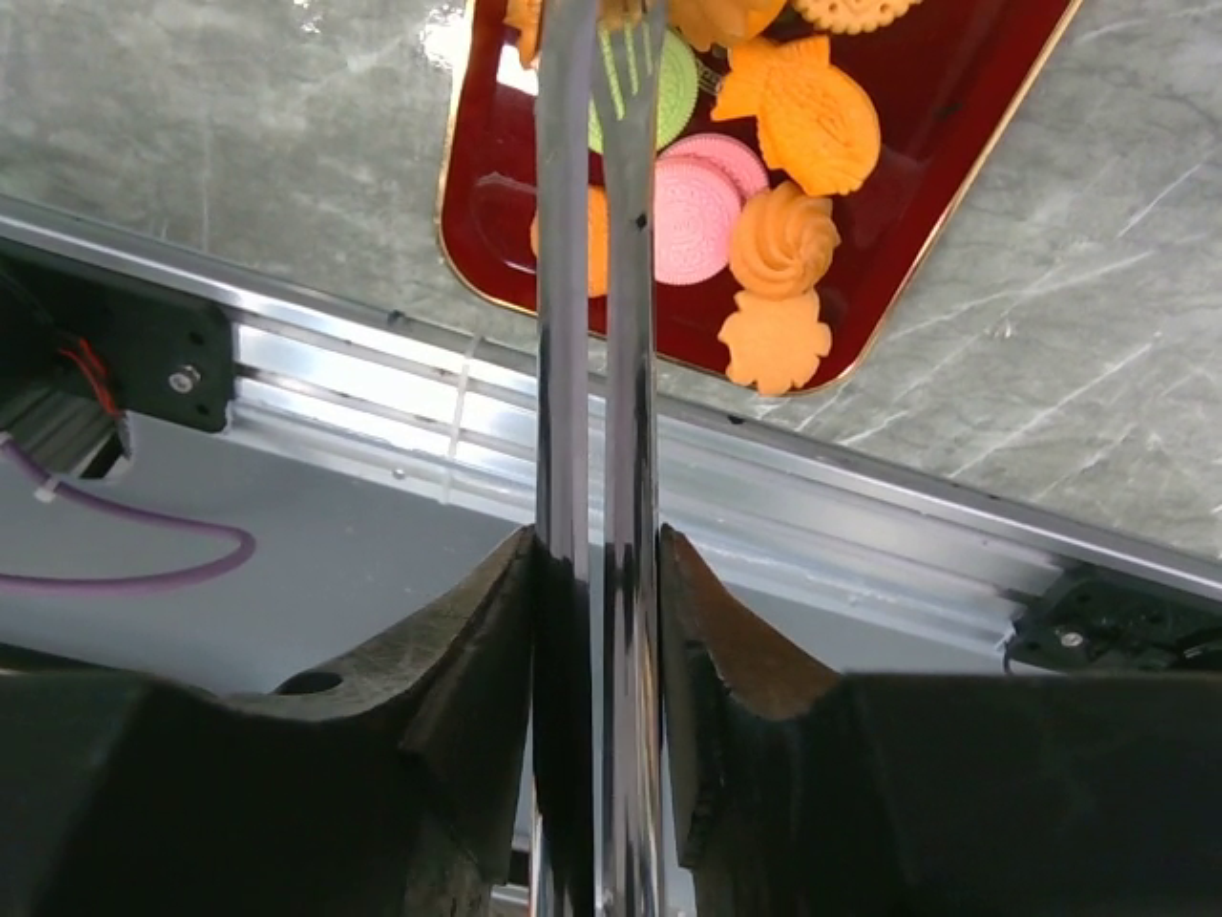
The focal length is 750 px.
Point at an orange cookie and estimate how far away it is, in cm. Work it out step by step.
Position in the image: (778, 339)
Edges: (726, 343), (831, 343)
Size in pixels = 831 - 726 = 105 px
Real size ~ 4.1 cm
Depth = focal length * real size / size in pixels = 750 * 4.1 / 105 = 29.3 cm
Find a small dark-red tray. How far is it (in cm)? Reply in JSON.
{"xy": [948, 71], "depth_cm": 23.5}
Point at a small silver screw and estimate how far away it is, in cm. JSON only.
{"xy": [184, 377], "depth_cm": 33.6}
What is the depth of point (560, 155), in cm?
15.0
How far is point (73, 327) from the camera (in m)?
0.329
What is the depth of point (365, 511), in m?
0.389
